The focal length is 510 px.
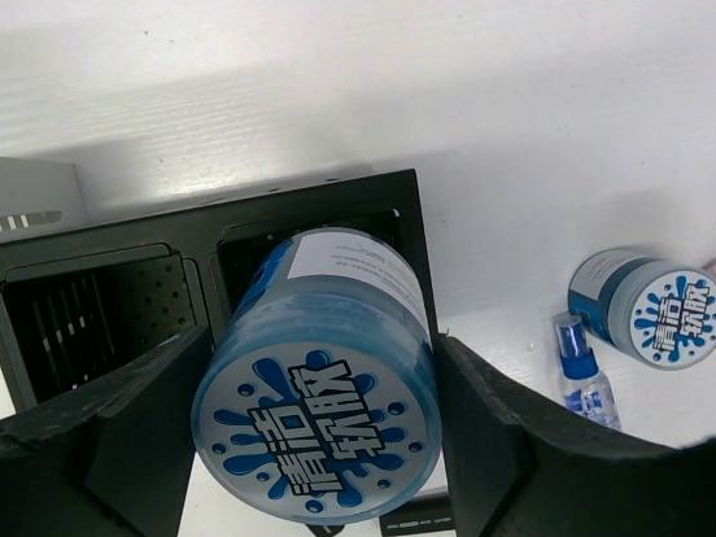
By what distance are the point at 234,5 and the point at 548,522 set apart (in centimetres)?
33.1

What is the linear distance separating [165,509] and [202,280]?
0.115 meters

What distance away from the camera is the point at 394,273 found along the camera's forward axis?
0.513 ft

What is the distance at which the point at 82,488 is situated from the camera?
7.4cm

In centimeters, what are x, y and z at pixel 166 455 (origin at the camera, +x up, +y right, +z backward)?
(-4.1, -4.2, -10.9)

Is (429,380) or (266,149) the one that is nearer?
(429,380)

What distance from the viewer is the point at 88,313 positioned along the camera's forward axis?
0.274m

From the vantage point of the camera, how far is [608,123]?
34.8cm

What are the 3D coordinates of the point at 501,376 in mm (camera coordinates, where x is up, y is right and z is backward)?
(-23, 30, -107)

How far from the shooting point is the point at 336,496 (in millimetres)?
131

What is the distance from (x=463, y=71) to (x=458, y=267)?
128 millimetres

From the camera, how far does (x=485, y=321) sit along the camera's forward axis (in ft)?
1.192

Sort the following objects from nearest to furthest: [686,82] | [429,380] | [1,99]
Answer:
1. [429,380]
2. [1,99]
3. [686,82]

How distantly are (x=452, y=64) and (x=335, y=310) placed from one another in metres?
0.262

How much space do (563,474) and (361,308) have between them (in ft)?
0.230

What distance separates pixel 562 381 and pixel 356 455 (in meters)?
0.296

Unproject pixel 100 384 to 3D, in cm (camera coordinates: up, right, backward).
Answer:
(-2.3, -5.0, -9.6)

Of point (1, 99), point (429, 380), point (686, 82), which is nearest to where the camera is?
point (429, 380)

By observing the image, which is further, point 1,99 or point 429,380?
point 1,99

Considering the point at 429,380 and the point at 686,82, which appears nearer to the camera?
the point at 429,380

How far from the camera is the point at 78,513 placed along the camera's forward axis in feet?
0.238

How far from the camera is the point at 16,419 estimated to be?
0.077 m

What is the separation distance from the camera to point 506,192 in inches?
13.75
